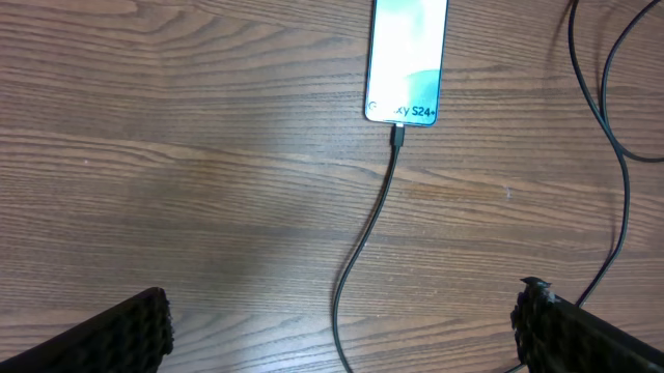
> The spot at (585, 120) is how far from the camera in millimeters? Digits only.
383
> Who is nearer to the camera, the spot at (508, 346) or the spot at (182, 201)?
spot at (182, 201)
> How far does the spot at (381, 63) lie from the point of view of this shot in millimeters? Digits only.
329
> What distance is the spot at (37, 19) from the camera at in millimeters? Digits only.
284
